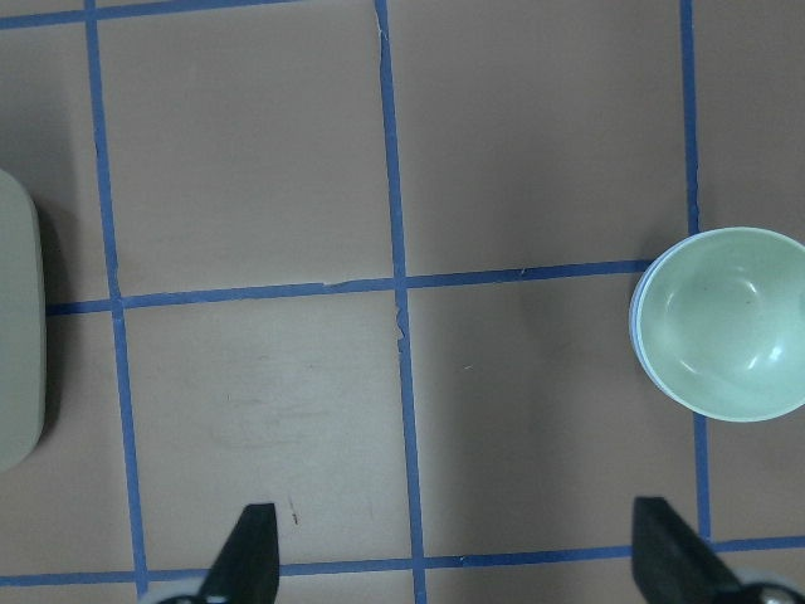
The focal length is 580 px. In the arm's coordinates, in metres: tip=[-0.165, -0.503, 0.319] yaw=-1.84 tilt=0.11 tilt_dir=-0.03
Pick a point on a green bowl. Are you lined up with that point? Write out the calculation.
Green bowl: at (717, 313)
Going straight down, the gripper lands at: (434, 369)
Gap right in the image ≈ 0.227 m
Gap up in the image ≈ 0.043 m
Image right, in the arm's axes = (cos(yaw), sin(yaw)) = (cos(-1.84), sin(-1.84)) = (-0.266, -0.964)
Image up, in the arm's axes = (-sin(yaw), cos(yaw)) = (0.964, -0.266)
Move = gap right * image right + gap up * image up = 0.227 * (-0.266, -0.964) + 0.043 * (0.964, -0.266) = (-0.019, -0.230) m
Goal = tip + move = (-0.165, -0.503) + (-0.019, -0.230) = (-0.184, -0.733) m
Distance to move = sqrt((-0.019)^2 + (-0.230)^2) = 0.231 m
Lined up (within 0.02 m)? 0.231 >= 0.02, so no
